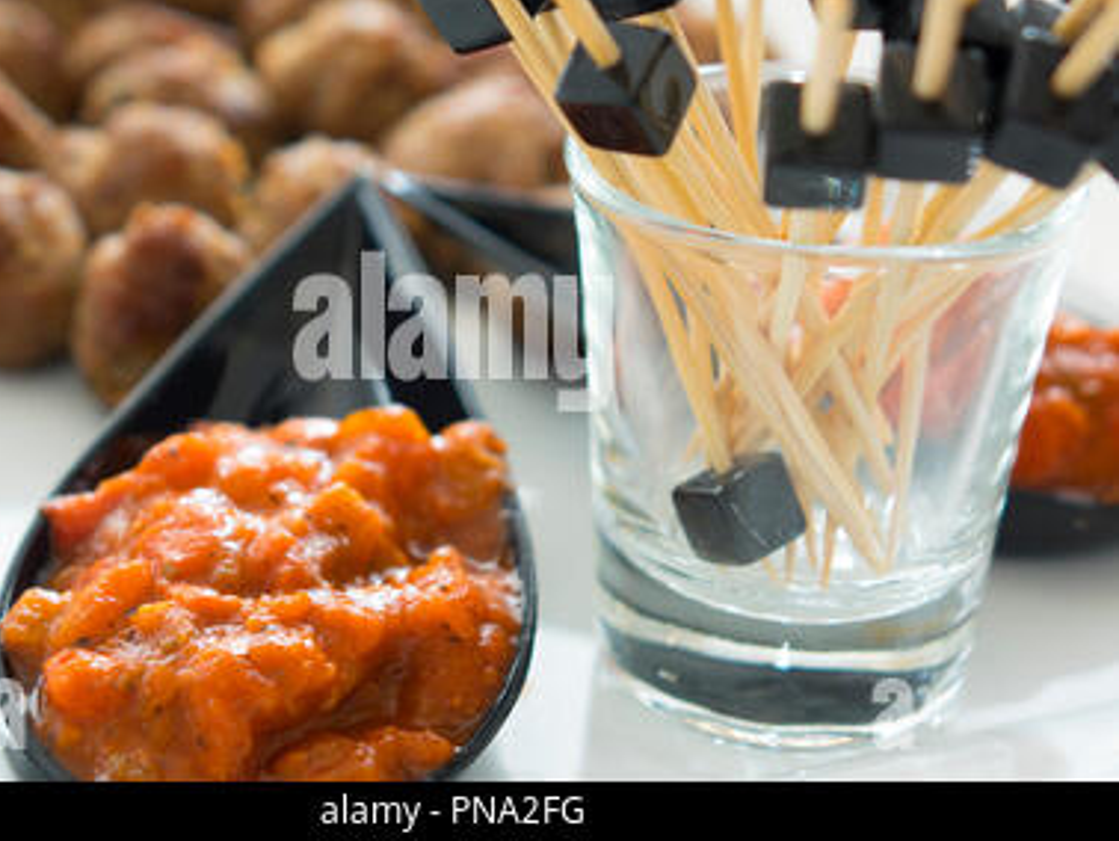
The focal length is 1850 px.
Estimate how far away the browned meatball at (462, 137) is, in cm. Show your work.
Edge pixels: (381, 149), (566, 177)
Real span ~ 3.1 cm
Apparent span = sqrt((566 - 381)**2 + (177 - 149)**2) = 187 px
Depth = focal length * real span / apparent span = 1850 * 3.1 / 187 = 30.7 cm
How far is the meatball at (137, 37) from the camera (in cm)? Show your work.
Edge pixels: (64, 69), (229, 35)
Real span ~ 3.3 cm
Apparent span = sqrt((229 - 64)**2 + (69 - 35)**2) = 168 px
Depth = focal length * real span / apparent span = 1850 * 3.3 / 168 = 36.3 cm
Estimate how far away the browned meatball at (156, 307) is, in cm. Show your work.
Edge pixels: (232, 231), (88, 384)
Real span ~ 3.1 cm
Apparent span = sqrt((232 - 88)**2 + (384 - 231)**2) = 210 px
Depth = focal length * real span / apparent span = 1850 * 3.1 / 210 = 27.3 cm
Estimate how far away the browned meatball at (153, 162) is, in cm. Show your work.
Edge pixels: (58, 170), (249, 170)
Real span ~ 3.1 cm
Apparent span = 249 - 58 = 191 px
Depth = focal length * real span / apparent span = 1850 * 3.1 / 191 = 30.0 cm
